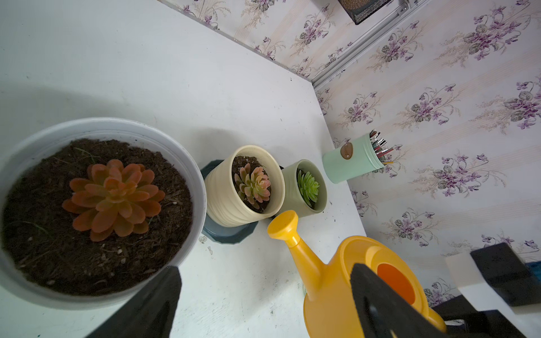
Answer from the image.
> Is the watering can higher or lower than the gripper's aim point in the wrist camera, and by what distance, in mm?
Down by 145 mm
> Compute the left/right, up/down and forward/back components of the move to the white pot near 46,142, in the hand frame. In mm, please.
Left by 157 mm, up by 42 mm, forward by 65 mm
> left or right of the gripper, the watering can?
Right
> Does the orange succulent near 113,200 lie left or right of the jaws?
Left
> Along the direction of approach, how far does the watering can lie ahead of the tips, in mm?
About 53 mm
> The pink-green succulent near 252,184, relative to the gripper: left side or right side?
Left
> Can you tell how far the pink-green succulent near 252,184 is from the camera, in mm?
About 280 mm
